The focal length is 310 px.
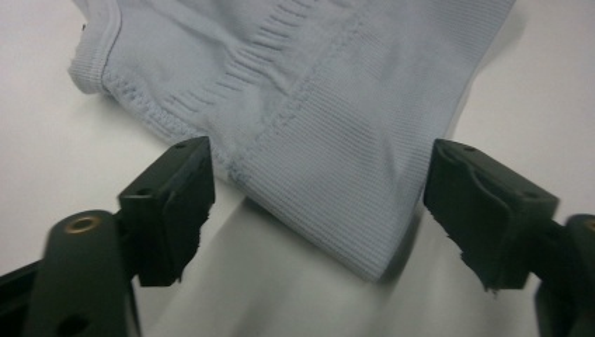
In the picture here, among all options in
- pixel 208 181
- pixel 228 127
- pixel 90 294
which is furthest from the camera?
pixel 228 127

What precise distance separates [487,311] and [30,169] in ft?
0.584

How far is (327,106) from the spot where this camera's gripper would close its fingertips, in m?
0.026

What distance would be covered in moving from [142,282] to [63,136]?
0.326 ft

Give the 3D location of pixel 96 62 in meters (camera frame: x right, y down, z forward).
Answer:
(-0.084, -0.044, 0.126)

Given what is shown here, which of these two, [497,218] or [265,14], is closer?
[497,218]

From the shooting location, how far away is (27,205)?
0.386 feet

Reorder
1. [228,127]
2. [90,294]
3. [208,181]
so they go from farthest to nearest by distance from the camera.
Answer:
1. [228,127]
2. [208,181]
3. [90,294]

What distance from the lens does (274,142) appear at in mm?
112

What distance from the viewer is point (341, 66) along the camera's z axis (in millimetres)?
121

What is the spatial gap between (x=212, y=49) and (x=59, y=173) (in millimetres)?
82

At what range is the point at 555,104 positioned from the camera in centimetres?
12.7

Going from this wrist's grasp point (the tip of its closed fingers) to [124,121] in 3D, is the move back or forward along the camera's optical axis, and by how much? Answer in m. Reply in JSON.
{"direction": "forward", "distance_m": 0.024}

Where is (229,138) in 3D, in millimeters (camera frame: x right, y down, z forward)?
(-25, -11, 111)

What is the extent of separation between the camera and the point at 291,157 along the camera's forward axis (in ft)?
0.359

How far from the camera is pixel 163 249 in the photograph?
0.224 feet

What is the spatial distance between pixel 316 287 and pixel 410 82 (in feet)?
0.288

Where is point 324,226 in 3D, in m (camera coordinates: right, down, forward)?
(0.009, 0.019, 0.101)

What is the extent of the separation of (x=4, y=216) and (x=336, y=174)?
12.7 centimetres

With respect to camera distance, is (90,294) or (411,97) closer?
(90,294)

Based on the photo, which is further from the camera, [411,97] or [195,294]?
[411,97]

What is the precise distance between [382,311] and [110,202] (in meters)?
0.106

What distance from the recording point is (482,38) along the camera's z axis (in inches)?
5.24

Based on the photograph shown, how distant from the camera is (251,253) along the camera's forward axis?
105 millimetres

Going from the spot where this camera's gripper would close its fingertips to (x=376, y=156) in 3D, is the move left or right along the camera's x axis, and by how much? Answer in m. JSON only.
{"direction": "right", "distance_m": 0.019}

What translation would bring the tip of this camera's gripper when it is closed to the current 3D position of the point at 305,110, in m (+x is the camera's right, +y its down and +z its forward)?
(-0.007, -0.024, 0.004)

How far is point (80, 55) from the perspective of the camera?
0.419ft
